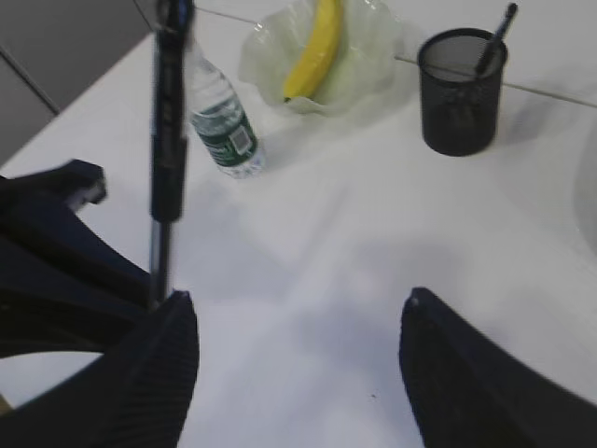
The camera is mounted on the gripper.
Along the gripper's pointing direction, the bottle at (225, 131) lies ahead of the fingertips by 39.6 centimeters.
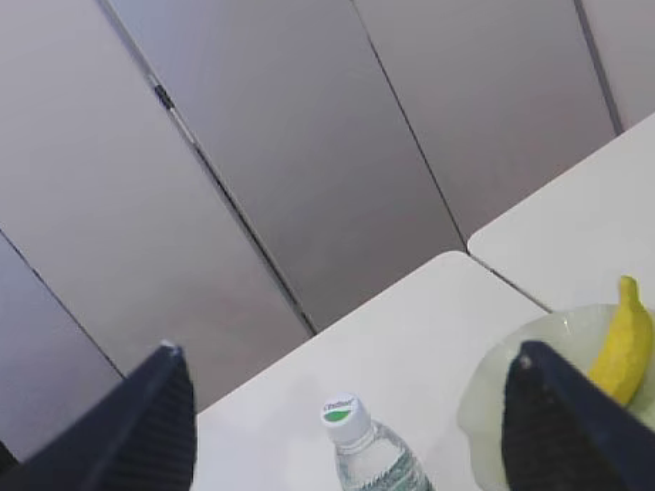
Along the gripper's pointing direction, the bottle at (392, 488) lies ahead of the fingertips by 28.9 centimeters.
